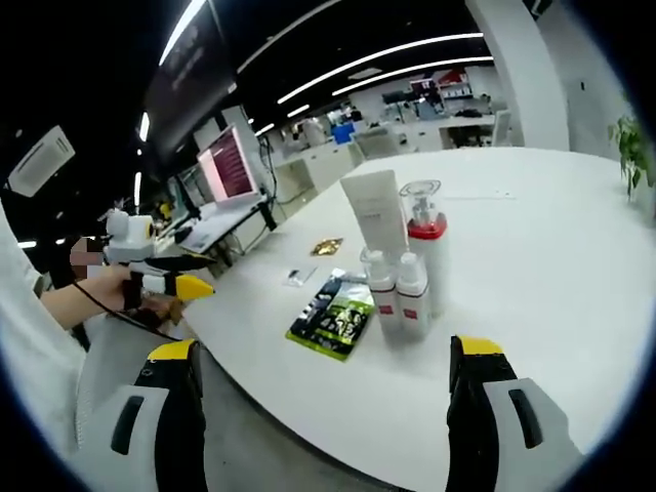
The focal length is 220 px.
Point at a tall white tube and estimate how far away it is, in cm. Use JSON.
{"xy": [374, 212], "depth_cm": 22.3}
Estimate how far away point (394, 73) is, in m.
4.039
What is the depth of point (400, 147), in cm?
185.7
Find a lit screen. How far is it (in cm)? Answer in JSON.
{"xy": [227, 169], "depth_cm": 63.9}
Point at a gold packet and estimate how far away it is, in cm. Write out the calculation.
Location: (328, 246)
Edges: (314, 248), (340, 246)
Apparent size = √((340 - 314)² + (248 - 246)²) = 26 px
Physical size ≈ 6.4 cm
Depth = focal length · physical size / apparent size = 220 · 6.4 / 26 = 54.2 cm
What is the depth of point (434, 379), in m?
0.179
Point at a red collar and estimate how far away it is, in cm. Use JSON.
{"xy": [427, 230], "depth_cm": 19.5}
